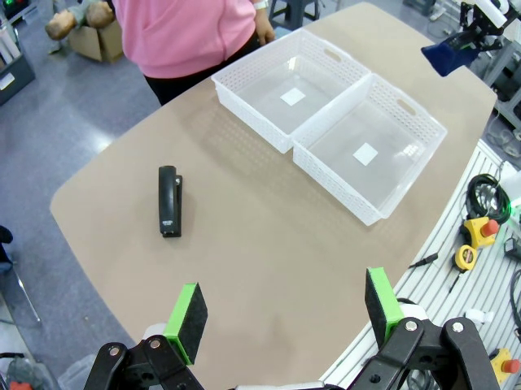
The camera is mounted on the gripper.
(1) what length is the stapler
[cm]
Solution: 12.0 cm
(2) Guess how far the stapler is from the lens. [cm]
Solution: 47.1 cm
